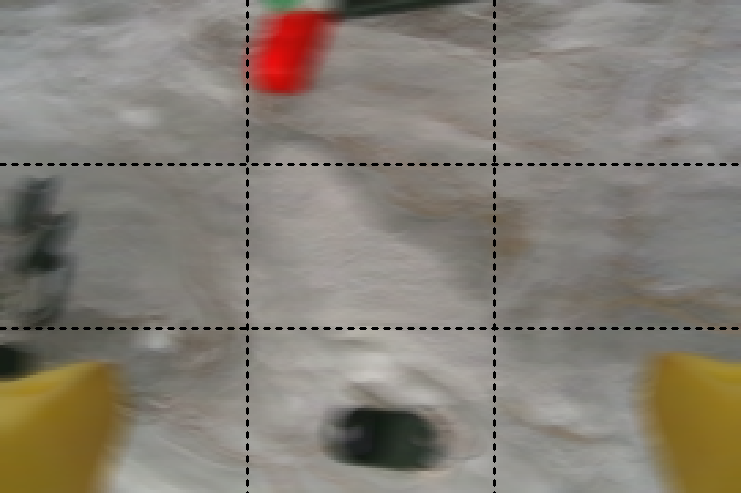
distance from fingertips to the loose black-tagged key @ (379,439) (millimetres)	146
